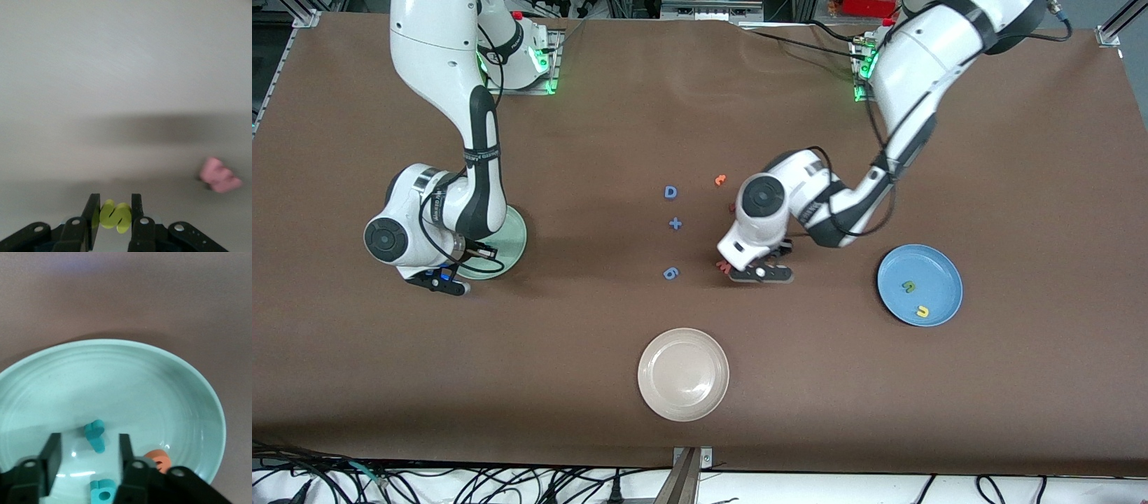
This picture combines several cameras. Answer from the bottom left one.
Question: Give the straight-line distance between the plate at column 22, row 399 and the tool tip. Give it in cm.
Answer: 6.0

